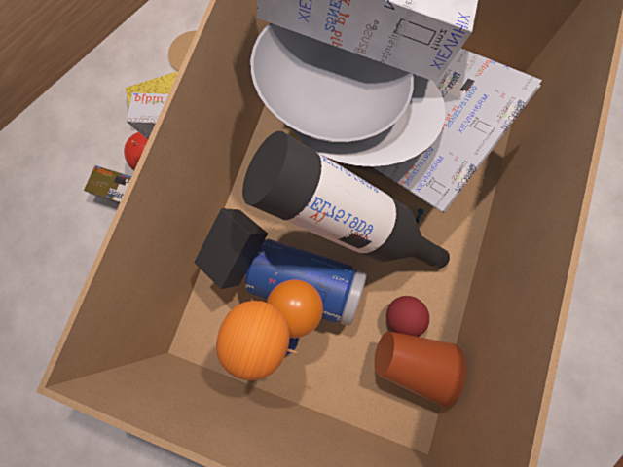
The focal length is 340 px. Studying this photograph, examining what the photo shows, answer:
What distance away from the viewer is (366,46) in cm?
36.6

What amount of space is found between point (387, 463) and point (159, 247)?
35.7 cm

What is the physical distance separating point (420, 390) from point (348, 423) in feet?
0.410

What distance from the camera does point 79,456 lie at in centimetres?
49.4

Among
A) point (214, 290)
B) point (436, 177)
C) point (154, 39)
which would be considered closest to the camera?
point (436, 177)

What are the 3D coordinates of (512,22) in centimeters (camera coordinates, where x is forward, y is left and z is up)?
(47.5, -27.8, 29.2)

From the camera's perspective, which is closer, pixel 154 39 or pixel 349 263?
pixel 349 263

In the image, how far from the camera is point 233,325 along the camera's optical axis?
1.042ft

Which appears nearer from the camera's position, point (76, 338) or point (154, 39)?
point (76, 338)

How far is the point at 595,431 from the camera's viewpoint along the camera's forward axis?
0.445 metres

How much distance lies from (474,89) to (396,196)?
18.0cm

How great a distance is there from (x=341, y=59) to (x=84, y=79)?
1.634 ft

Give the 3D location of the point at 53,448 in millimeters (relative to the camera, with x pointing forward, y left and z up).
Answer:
(500, 376, -312)

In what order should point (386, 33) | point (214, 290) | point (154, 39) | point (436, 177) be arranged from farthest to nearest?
1. point (154, 39)
2. point (214, 290)
3. point (436, 177)
4. point (386, 33)

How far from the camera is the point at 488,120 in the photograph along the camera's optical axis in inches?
15.19

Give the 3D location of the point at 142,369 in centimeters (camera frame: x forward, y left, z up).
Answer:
(41.4, 20.3, -16.4)

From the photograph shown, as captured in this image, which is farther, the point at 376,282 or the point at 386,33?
the point at 376,282

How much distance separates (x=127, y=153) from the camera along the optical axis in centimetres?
51.8

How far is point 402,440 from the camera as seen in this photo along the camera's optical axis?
1.507ft

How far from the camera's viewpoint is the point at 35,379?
20.56 inches

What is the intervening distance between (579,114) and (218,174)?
1.404ft

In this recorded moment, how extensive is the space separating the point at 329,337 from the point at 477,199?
300 millimetres

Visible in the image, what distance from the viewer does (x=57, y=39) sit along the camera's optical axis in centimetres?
63.7
